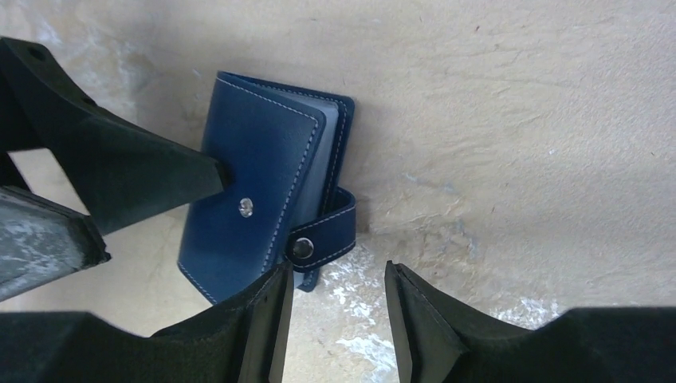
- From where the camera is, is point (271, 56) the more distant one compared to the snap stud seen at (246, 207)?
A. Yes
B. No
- A
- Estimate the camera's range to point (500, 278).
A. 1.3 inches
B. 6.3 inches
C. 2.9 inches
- B
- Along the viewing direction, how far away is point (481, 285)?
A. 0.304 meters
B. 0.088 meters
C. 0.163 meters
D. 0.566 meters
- C
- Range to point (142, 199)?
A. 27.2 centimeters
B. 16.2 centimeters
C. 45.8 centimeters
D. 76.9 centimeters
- B
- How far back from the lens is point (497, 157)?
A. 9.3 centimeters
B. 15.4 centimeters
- B
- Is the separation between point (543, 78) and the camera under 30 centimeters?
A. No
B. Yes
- B
